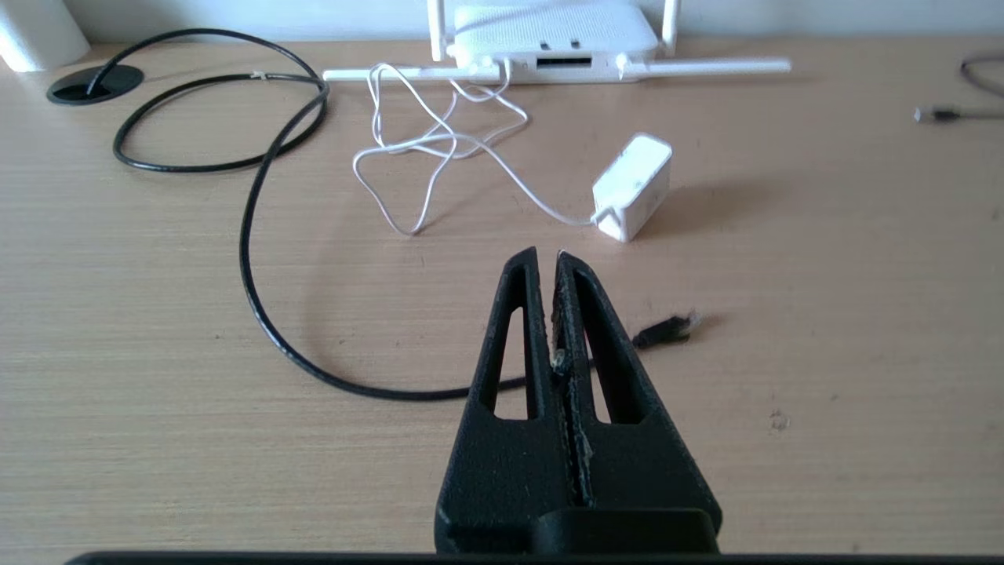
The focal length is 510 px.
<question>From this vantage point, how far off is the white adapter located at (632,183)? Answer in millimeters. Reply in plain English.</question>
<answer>The white adapter located at (632,183) lies at roughly 318 mm from the camera.</answer>
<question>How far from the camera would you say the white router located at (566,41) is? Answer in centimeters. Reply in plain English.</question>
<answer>In this image, the depth of the white router located at (566,41) is roughly 46.8 cm.</answer>
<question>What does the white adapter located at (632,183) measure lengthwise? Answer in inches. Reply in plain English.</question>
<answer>End to end, the white adapter located at (632,183) spans about 2.7 in.</answer>
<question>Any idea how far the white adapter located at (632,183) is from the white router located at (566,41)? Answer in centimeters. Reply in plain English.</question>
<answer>The segment joining the white adapter located at (632,183) and the white router located at (566,41) has a length of 22.2 cm.</answer>
